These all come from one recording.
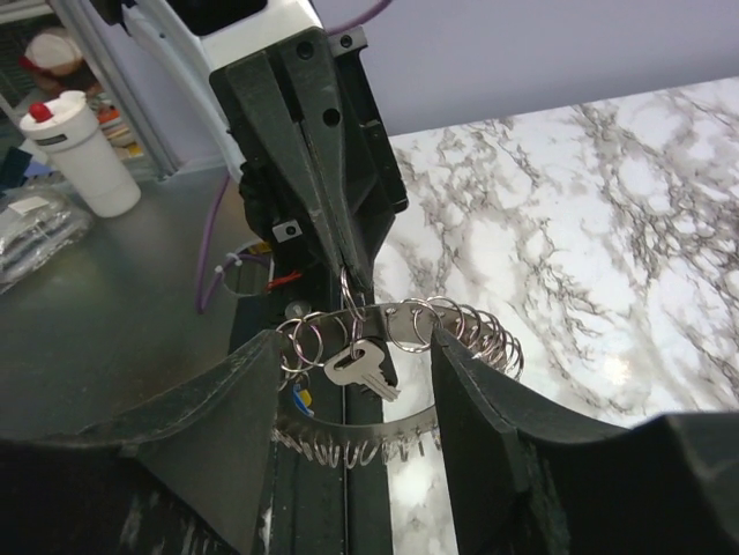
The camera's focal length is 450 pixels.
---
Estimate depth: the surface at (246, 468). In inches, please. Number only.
4.3

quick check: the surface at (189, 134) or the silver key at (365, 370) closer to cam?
silver key at (365, 370)

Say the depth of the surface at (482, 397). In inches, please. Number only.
3.5

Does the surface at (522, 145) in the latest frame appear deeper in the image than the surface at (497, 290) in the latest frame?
yes

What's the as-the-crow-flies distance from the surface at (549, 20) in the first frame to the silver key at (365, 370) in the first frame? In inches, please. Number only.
26.4

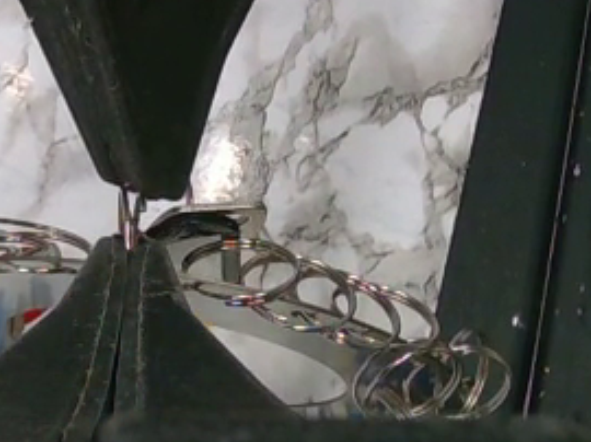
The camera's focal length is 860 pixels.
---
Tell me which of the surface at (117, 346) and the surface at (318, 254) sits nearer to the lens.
surface at (117, 346)

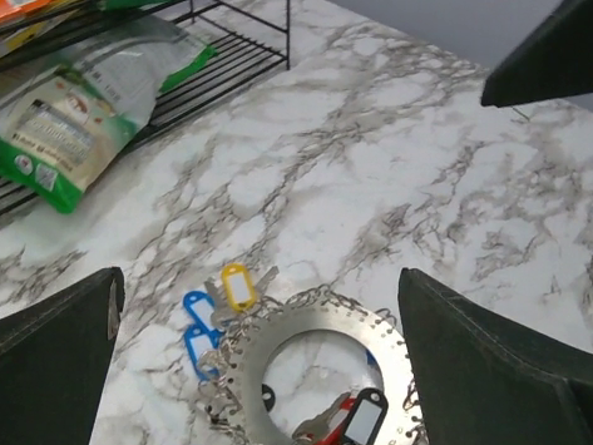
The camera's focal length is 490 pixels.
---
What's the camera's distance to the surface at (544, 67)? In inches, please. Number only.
7.8

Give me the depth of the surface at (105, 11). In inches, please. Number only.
17.2

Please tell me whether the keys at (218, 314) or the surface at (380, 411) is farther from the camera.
keys at (218, 314)

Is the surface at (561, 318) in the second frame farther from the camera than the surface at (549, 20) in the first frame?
no

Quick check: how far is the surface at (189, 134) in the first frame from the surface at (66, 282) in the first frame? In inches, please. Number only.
11.8

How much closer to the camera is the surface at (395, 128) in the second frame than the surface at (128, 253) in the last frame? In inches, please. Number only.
3.2

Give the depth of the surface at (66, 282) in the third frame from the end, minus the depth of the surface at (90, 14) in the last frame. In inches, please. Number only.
7.5

